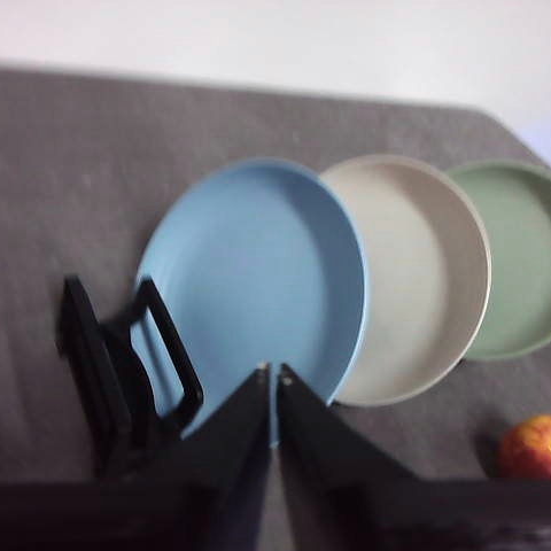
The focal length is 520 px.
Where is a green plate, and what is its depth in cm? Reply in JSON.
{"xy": [542, 232], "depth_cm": 49.8}
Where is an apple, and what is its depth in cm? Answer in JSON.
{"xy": [544, 447], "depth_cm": 42.2}
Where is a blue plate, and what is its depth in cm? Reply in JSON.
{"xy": [254, 261], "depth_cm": 38.3}
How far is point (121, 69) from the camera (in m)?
0.705
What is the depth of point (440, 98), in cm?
102.5
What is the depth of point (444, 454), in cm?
45.1
